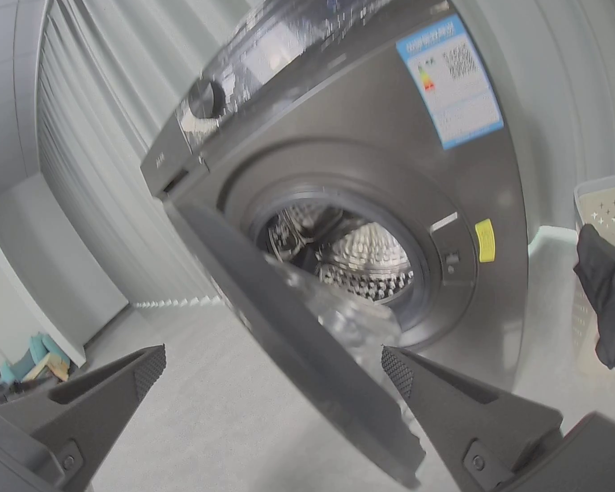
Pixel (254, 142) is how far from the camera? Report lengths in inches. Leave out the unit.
11.3

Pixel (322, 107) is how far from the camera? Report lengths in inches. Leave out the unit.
9.1

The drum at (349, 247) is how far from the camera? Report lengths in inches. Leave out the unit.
27.1

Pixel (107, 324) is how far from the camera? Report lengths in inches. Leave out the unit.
110.5

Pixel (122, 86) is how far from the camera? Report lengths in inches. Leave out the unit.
33.0

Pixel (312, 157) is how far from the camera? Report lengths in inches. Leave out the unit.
10.9

